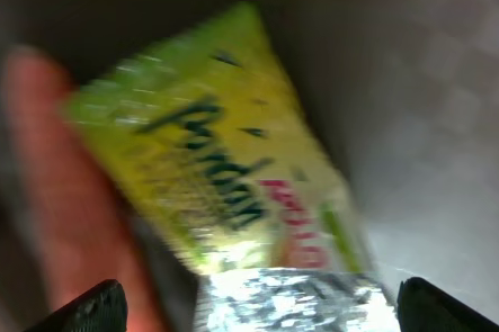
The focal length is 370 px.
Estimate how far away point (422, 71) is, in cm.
11.2
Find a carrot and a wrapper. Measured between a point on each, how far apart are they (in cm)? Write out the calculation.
Carrot: at (88, 248), depth: about 10.3 cm
Wrapper: at (188, 123), depth: about 10.1 cm
Gap in the image plane: about 4.5 cm
Depth gap = 10.3 - 10.1 = 0.2 cm
Total distance = sqrt(gap in the image plane^2 + depth gap^2) = sqrt(4.5^2 + 0.2^2) = 4.5 cm
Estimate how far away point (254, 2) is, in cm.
10.7
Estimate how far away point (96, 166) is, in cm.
10.1
